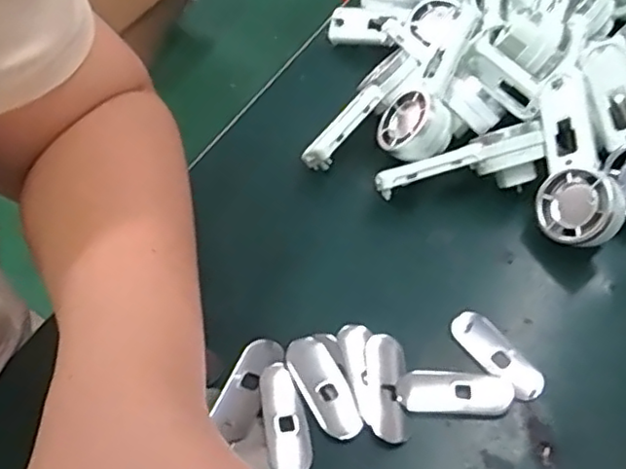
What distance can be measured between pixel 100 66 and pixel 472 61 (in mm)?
206

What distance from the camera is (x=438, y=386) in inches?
10.95

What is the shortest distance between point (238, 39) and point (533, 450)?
4.957 feet

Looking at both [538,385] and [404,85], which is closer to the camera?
[538,385]

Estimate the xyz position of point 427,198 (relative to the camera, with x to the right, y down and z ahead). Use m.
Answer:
(0.066, -0.021, 0.355)

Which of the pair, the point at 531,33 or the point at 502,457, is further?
the point at 531,33

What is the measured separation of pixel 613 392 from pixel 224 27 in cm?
154.2

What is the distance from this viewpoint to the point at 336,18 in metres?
0.43

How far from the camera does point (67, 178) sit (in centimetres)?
26.7

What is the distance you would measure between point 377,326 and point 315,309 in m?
0.03

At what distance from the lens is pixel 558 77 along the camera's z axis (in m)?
0.33

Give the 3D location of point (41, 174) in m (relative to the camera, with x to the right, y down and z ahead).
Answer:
(-0.118, -0.026, 0.278)

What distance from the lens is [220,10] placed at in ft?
5.45

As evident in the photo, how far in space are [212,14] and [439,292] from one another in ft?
5.01

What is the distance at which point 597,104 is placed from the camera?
33.1 centimetres

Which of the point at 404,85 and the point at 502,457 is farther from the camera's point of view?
the point at 404,85

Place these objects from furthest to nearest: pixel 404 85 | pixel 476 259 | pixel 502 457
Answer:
pixel 404 85 → pixel 476 259 → pixel 502 457

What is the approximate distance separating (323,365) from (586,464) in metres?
0.12

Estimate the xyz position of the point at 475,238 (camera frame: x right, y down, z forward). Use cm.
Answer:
(8.8, 0.2, 33.6)

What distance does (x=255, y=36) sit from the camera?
5.151 feet

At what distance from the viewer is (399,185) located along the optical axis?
13.24 inches

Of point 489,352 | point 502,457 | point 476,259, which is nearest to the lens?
point 502,457

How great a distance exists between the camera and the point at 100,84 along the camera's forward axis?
0.31 m
